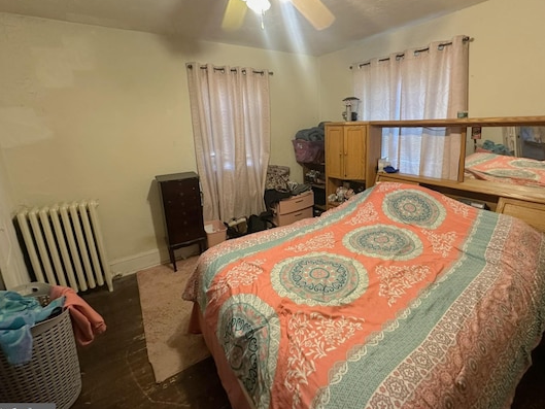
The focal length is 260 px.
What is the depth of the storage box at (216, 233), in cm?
300.2
